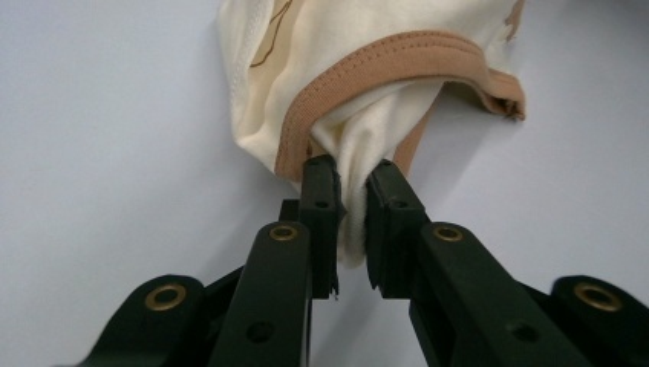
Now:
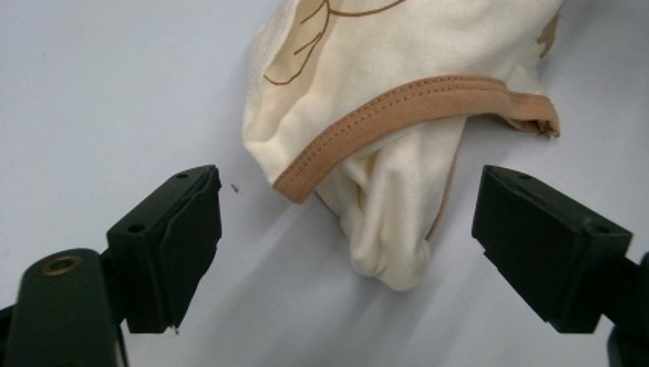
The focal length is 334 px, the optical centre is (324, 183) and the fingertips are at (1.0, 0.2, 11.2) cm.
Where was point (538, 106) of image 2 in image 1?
[508, 84]
